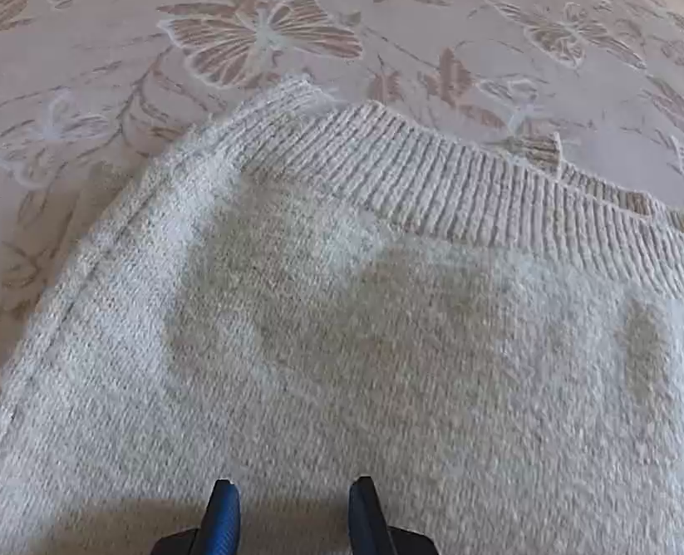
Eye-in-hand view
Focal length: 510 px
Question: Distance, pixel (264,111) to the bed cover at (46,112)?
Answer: 135 mm

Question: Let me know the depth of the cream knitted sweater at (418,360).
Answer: 148 mm

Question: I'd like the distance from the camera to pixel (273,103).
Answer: 218 mm

